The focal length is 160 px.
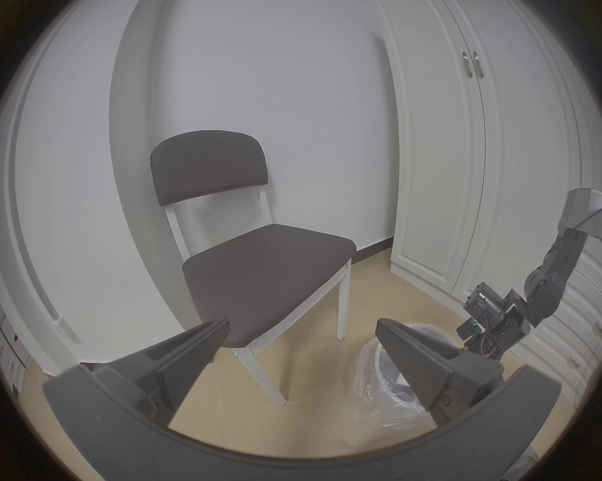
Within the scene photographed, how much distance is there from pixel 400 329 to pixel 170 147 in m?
0.584

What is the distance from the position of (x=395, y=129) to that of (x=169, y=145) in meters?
1.217

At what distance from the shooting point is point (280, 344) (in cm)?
59.9

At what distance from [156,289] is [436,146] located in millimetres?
1113

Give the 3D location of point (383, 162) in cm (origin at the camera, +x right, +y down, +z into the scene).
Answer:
(52.8, -50.0, 89.9)

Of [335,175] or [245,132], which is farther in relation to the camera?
[335,175]

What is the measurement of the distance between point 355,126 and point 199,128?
74.9cm

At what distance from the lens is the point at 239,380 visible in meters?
0.456

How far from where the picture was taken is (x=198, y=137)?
38.9 centimetres

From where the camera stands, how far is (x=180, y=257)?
0.580 metres

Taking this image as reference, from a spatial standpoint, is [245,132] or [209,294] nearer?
[209,294]

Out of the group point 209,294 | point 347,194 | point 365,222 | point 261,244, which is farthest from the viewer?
point 365,222

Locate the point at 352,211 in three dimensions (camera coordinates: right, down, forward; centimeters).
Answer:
(30.5, -18.1, 92.5)

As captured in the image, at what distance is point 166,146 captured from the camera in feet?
1.079

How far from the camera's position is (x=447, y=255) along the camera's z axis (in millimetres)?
573

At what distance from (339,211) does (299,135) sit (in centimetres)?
44.6

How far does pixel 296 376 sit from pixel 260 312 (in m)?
0.442

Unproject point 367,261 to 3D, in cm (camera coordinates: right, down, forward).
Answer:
(47.5, 13.5, 109.1)

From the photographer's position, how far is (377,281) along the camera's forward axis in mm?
891

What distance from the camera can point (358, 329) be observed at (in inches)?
24.72

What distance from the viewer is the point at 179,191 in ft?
1.257

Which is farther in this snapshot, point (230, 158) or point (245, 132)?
point (245, 132)

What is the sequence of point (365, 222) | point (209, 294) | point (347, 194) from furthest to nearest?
point (365, 222), point (347, 194), point (209, 294)
